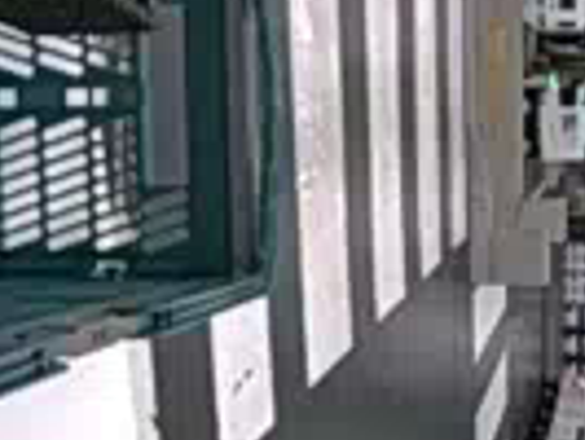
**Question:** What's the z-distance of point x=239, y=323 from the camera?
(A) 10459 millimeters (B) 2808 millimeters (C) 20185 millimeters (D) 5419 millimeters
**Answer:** B

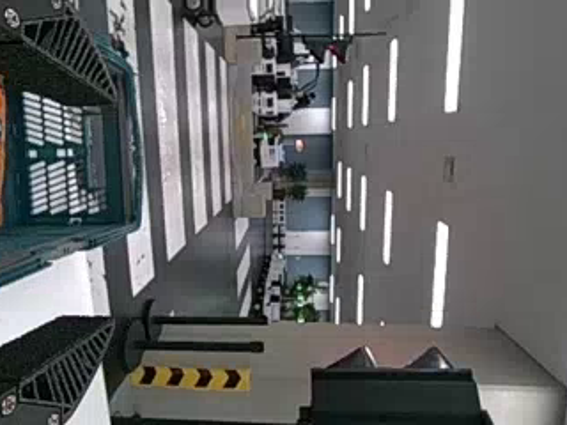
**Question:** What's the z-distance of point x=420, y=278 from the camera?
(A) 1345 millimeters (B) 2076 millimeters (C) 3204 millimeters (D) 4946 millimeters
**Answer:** D

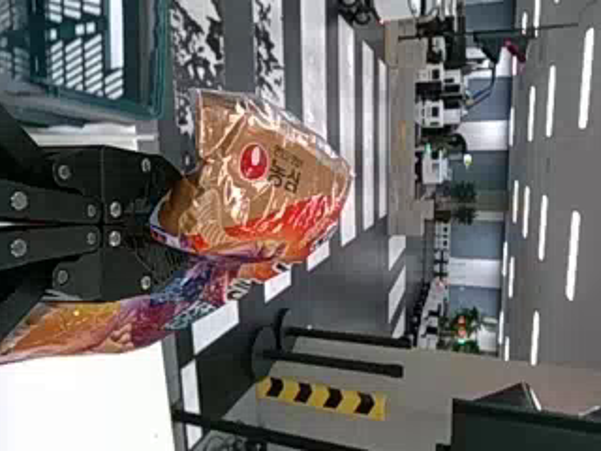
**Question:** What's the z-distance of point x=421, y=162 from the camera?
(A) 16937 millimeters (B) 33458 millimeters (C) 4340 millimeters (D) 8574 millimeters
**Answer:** D

